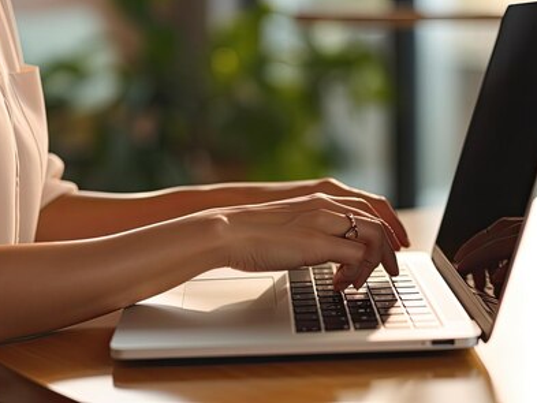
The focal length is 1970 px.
Could you estimate how far the laptop keyboard is from the camera?
Answer: approximately 1.31 meters
Which has the lower depth value, the point at [96, 208] or the laptop screen at [508, 148]?
Answer: the laptop screen at [508, 148]
How far is the laptop from where the picture was taken?
Answer: approximately 1.38 meters
The point at [391, 323] — depth?
Answer: approximately 1.26 meters
How far from the camera would you say the point at [114, 297] is?
Answer: approximately 1.28 meters
